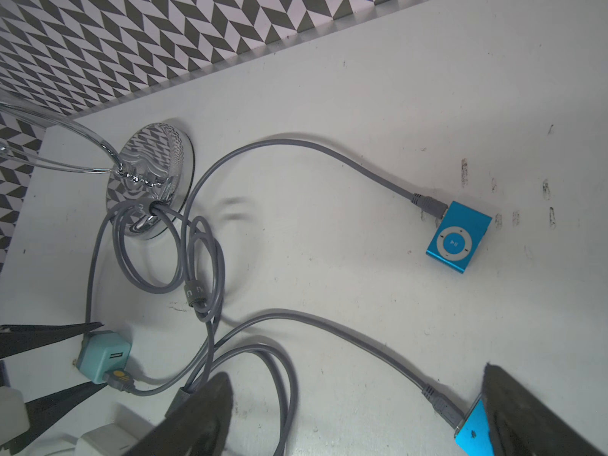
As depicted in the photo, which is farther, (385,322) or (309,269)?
(309,269)

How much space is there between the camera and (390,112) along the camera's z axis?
23.1cm

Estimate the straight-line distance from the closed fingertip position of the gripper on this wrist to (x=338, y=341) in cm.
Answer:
11.6

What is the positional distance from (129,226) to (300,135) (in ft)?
0.80

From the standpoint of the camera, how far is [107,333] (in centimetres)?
33.9

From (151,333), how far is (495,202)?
1.193 ft

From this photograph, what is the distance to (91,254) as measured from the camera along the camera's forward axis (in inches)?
16.28

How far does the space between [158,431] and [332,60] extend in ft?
1.04

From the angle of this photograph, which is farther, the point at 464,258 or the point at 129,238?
the point at 129,238

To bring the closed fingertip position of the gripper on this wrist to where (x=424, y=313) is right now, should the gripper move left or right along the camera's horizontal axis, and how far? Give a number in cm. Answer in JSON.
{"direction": "right", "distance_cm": 7.5}

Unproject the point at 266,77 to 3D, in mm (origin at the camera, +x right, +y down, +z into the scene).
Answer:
(-43, -171, 326)

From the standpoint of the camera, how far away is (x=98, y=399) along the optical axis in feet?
1.07

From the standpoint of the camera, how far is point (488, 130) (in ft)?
0.60

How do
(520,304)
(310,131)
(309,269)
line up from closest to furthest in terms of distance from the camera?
(520,304)
(309,269)
(310,131)

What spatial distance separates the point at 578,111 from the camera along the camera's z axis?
158 millimetres

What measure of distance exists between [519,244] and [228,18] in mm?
370

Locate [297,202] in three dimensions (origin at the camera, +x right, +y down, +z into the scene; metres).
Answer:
(-0.004, -0.023, 0.256)

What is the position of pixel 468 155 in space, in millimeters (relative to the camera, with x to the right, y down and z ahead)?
(130, -53, 187)

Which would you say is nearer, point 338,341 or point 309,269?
point 338,341

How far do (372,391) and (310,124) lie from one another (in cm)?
23.8

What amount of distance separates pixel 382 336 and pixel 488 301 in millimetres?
77

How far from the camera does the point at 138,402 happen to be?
0.29 metres

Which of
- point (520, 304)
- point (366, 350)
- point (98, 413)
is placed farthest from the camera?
point (98, 413)

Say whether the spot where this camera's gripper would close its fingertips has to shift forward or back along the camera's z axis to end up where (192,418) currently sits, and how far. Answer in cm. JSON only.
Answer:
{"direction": "back", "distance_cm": 1.7}

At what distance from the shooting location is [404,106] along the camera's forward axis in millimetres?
226

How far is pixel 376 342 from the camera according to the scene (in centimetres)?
18.7

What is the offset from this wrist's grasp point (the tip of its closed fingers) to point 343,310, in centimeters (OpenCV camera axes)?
(2.1, 1.0, 11.4)
